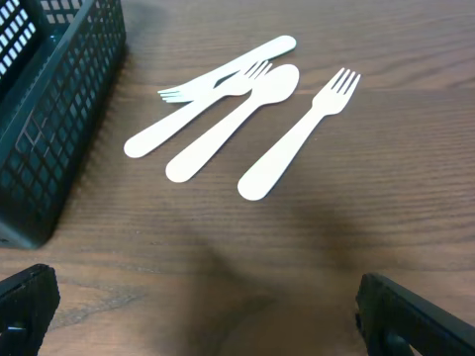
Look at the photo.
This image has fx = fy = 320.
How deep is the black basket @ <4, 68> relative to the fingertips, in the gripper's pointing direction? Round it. The black basket @ <4, 68>: 26 centimetres.
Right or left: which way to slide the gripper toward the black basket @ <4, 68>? Left!
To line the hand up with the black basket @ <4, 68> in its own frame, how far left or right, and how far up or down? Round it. Go 20 centimetres left and 4 centimetres up.
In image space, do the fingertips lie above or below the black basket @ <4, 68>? The fingertips appear below the black basket @ <4, 68> in the image.
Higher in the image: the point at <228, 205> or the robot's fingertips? In the image, the point at <228, 205> appears higher than the robot's fingertips.
